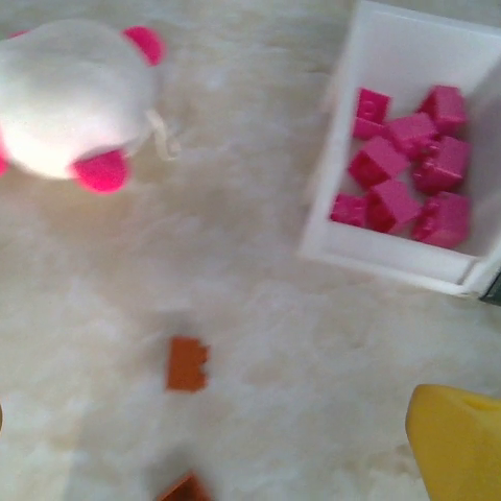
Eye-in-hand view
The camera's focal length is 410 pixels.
Operator: Relative to where the orange-brown lego located at [189, 355] is in the frame, is the magenta-pink lego located at [442, 227] up or down? Answer in JSON.
Robot: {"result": "up"}
Operator: Determine if the magenta-pink lego located at [442, 227] sits right or left of the orange-brown lego located at [189, 355] in the picture. Answer in JSON.
Robot: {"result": "right"}
Operator: Does the orange-brown lego located at [189, 355] have a width above 0.8 centimeters? Answer in JSON.
Robot: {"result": true}
